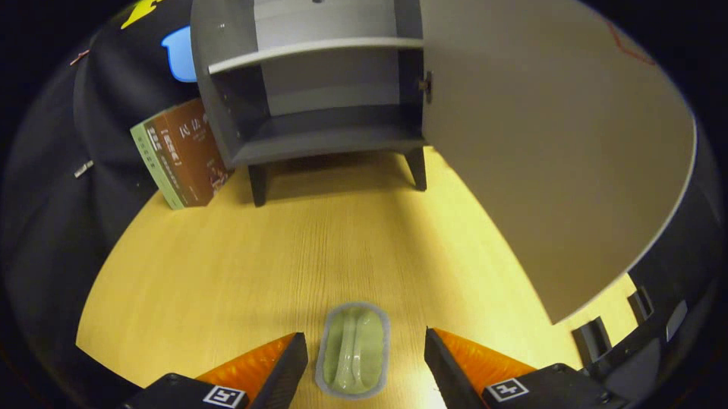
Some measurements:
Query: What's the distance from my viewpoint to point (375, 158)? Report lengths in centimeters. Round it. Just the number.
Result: 57
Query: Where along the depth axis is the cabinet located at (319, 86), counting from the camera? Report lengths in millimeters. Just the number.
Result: 558
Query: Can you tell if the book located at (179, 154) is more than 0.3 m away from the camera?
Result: Yes.
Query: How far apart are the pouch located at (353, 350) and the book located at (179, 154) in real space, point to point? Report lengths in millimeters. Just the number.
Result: 491
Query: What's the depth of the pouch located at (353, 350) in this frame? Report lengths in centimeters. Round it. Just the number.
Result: 22
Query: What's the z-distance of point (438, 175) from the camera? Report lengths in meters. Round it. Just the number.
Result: 0.50
